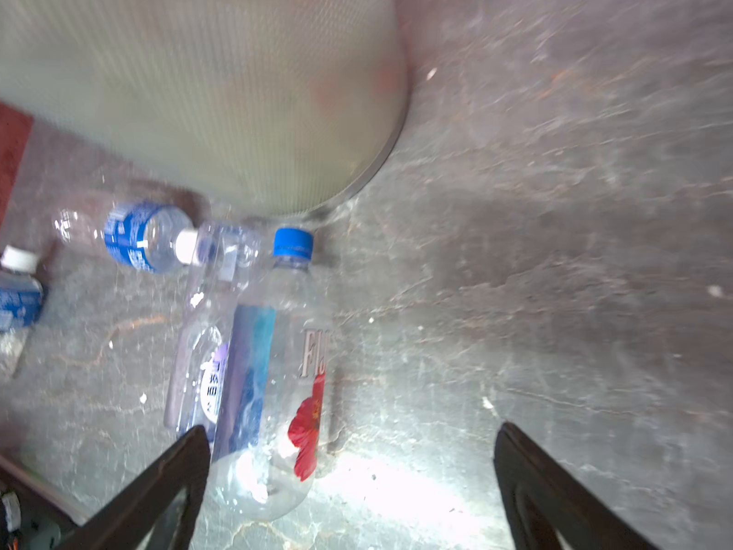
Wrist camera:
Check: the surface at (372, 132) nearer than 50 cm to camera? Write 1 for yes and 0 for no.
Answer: 1
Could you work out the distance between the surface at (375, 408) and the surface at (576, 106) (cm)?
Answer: 24.8 cm
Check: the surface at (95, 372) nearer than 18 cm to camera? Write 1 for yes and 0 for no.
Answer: 0
